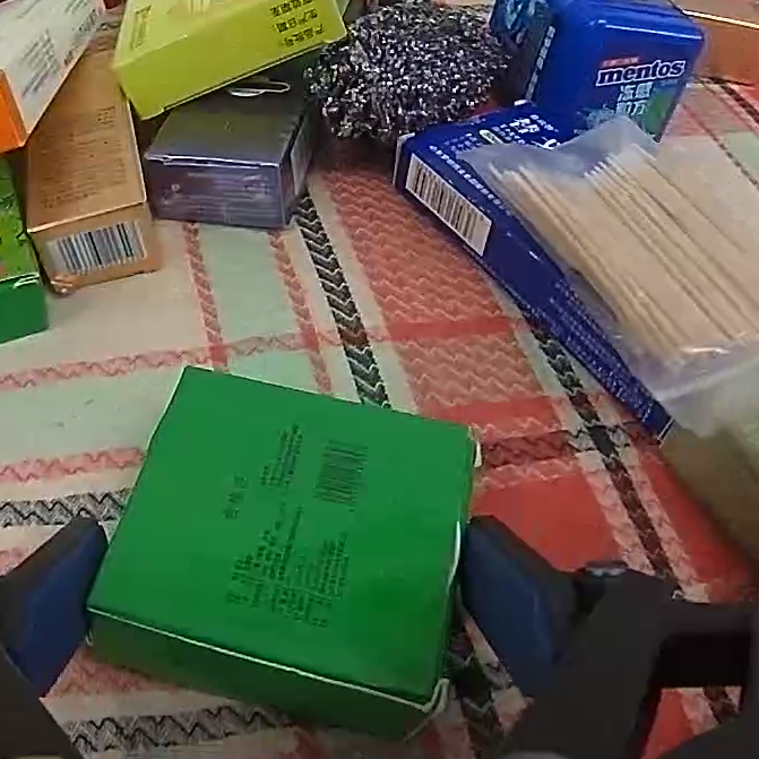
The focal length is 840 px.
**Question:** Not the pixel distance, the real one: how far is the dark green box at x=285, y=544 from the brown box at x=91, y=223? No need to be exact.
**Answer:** 10 centimeters

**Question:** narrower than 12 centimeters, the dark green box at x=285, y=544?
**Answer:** yes

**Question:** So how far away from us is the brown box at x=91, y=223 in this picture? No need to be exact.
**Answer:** 20 centimeters

